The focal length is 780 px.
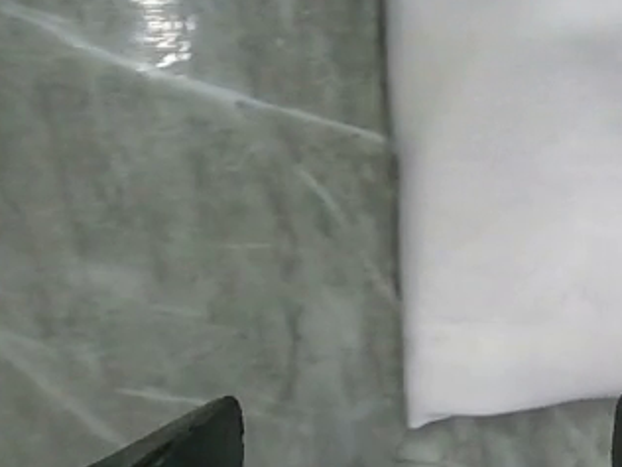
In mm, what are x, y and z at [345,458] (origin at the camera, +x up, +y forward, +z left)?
(-58, 197, -9)

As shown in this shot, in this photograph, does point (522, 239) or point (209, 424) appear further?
point (522, 239)

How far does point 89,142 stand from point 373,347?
8.3 cm

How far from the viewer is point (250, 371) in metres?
0.198

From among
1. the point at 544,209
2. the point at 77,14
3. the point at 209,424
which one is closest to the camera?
the point at 209,424

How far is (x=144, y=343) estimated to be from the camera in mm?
200

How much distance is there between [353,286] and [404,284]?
0.050ft

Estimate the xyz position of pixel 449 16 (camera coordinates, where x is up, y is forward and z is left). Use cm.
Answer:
(4.6, 16.9, -3.0)

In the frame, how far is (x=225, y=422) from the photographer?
140 mm

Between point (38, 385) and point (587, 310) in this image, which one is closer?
point (587, 310)

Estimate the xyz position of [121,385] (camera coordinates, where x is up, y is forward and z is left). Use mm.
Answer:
(-38, 201, 47)

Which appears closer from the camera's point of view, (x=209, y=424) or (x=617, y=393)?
(x=209, y=424)

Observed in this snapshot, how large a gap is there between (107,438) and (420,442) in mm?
79

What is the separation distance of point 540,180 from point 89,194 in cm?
10.7

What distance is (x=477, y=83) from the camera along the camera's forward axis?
0.169m

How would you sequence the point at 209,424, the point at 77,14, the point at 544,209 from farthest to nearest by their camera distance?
the point at 77,14 > the point at 544,209 > the point at 209,424

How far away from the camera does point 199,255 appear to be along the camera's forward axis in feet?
0.646

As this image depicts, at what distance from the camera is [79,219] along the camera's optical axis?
199 mm

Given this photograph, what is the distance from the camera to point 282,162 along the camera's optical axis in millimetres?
193

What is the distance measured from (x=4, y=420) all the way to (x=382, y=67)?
12.8 cm

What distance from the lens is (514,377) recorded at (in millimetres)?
178

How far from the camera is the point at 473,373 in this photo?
17.9 cm

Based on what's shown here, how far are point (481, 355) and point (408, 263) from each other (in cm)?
2.8
